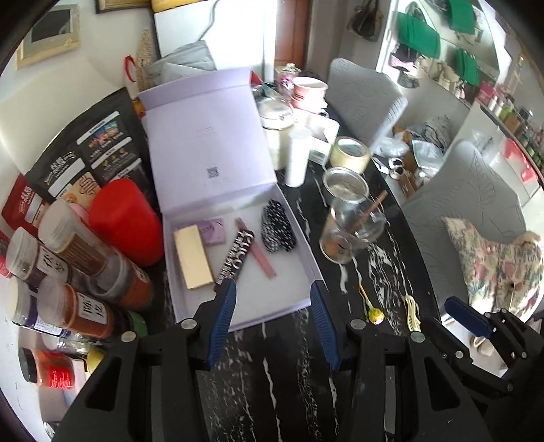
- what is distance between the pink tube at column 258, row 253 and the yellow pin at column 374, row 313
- Estimated: 8.9 inches.
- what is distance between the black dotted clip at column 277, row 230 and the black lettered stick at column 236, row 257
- Estimated: 3.3 inches.
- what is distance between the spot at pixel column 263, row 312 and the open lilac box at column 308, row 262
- Estimated: 4.3 inches.
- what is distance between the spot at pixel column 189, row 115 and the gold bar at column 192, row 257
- Estimated: 10.7 inches.
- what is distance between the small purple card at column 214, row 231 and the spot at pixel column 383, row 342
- Estimated: 13.7 inches.
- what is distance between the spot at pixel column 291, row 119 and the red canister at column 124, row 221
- Estimated: 13.8 inches.
